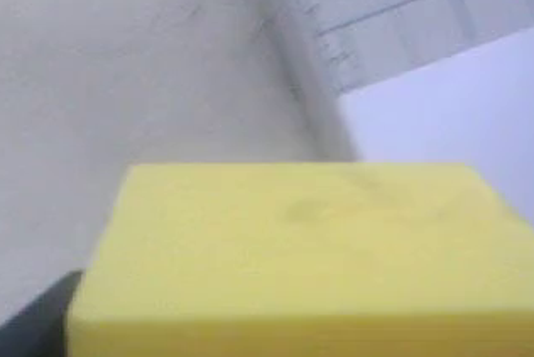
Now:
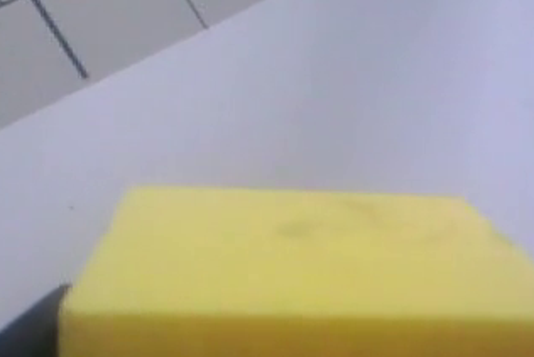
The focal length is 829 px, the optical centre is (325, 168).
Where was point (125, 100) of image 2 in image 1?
[496, 56]
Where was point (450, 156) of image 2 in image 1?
out of view
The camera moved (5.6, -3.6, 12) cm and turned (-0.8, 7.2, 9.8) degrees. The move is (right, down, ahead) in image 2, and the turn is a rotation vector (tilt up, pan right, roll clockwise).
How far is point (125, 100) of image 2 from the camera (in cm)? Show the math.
In image 1: (496, 56)
Lens distortion: small
With the camera's turn undone = (496, 56) rotated by (0.8, -7.2, -9.8) degrees = (368, 28)
Shift in x = 368 - 125 = 243 px
Pixels from centre = 368 - 325 = 43 px
Depth = (focal length * move right - pixels from centre * move ahead) / shift = (829 * 5.6 - 43 * 12) / 243 = (4642.4 - 516) / 243 = 4126.4 / 243 = 17.0 cm
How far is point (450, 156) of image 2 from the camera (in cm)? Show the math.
In image 1: out of view, so can't triangulate
Depth by eye: about 19.4 cm
